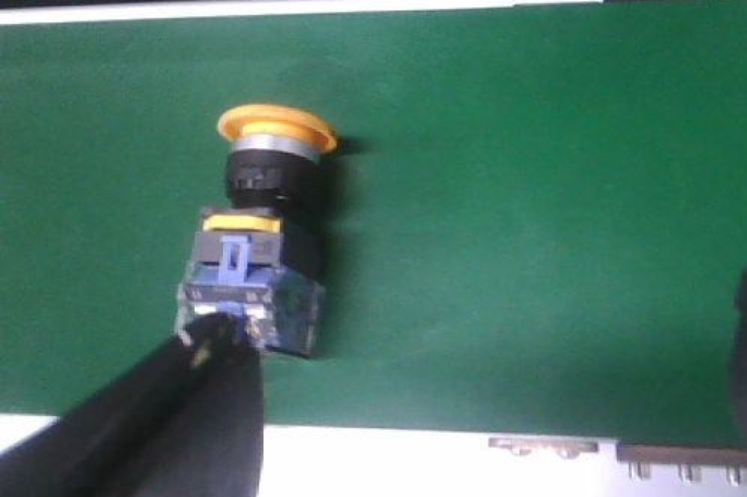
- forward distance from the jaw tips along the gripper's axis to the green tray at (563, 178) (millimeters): 133
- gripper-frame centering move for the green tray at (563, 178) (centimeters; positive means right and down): 2.6, 2.3
